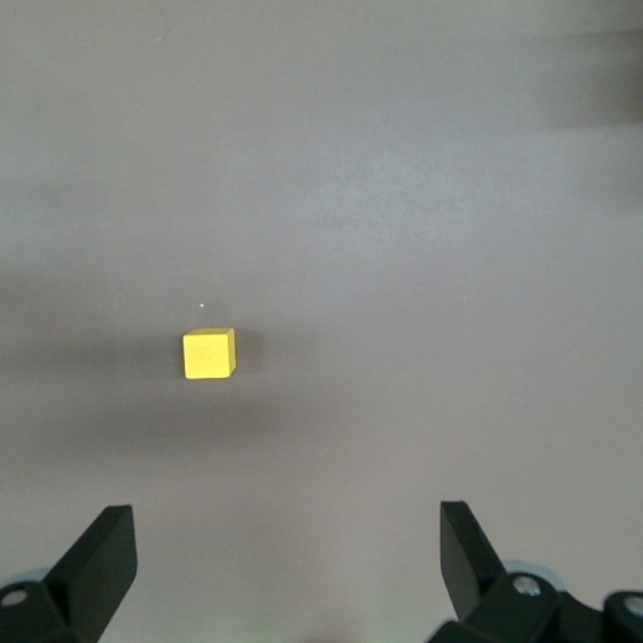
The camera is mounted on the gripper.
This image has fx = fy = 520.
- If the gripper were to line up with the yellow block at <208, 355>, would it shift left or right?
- Looks like left.
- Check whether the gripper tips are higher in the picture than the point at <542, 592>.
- Yes.
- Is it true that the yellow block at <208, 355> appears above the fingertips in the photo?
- Yes.
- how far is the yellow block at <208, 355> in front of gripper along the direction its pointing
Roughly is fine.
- 16 in.
